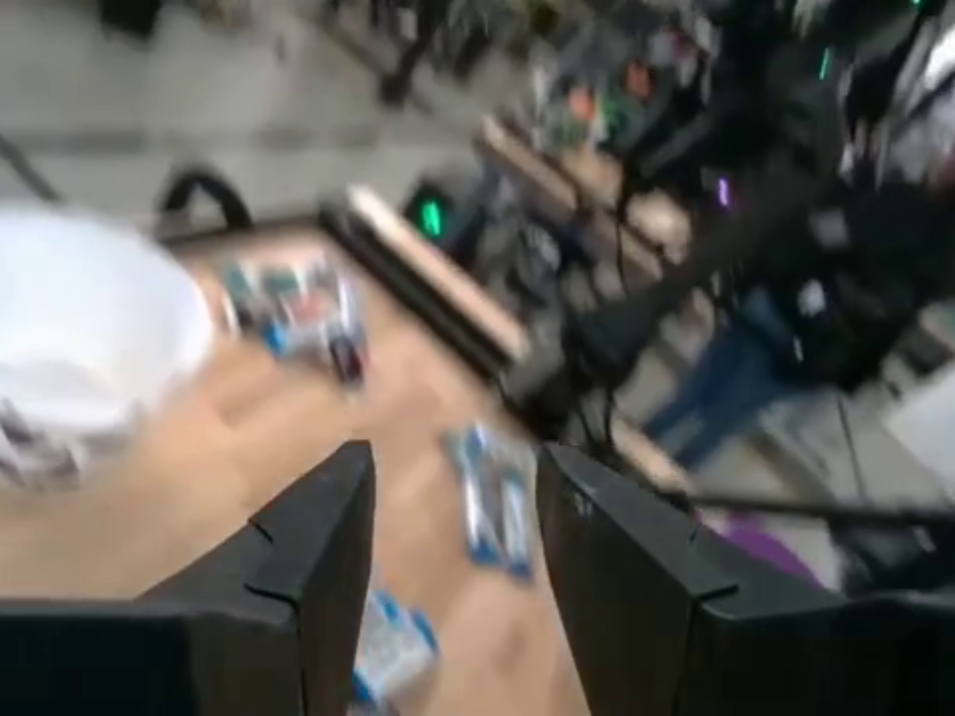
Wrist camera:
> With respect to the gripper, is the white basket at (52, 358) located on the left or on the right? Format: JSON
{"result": "left"}
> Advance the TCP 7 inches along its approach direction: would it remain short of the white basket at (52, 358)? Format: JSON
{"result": true}
